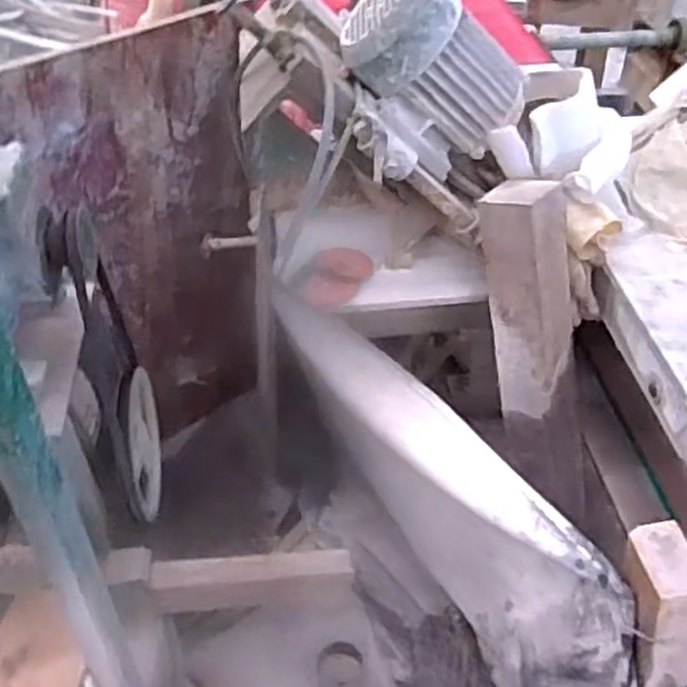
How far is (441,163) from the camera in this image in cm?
100.7

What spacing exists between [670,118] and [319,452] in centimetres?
90.2

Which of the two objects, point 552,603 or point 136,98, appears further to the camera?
point 136,98

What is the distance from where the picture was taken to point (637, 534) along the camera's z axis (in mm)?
753

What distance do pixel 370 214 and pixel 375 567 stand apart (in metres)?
0.686

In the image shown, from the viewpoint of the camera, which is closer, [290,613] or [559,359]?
[559,359]

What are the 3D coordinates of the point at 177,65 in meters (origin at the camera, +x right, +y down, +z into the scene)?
(-0.263, -0.443, 1.187)

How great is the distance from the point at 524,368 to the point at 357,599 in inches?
26.42

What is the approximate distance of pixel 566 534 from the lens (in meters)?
0.824

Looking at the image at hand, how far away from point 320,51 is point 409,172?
0.186 m

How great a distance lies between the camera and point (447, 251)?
1149mm

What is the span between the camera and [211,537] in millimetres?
1561

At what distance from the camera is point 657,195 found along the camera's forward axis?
106.1 cm

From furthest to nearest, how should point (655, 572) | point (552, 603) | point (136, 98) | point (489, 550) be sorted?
point (136, 98)
point (489, 550)
point (552, 603)
point (655, 572)

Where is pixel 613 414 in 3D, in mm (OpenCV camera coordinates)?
(428, 109, 1212)

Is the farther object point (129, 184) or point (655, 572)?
point (129, 184)

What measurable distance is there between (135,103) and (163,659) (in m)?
0.812

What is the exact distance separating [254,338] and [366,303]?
0.703m

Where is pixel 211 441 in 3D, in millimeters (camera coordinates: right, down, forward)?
(-314, 230, 1849)

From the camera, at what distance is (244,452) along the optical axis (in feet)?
6.088

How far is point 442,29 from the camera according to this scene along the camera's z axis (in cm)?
88.1

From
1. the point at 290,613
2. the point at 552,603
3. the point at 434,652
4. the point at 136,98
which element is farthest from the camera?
the point at 290,613

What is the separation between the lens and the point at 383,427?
972 mm
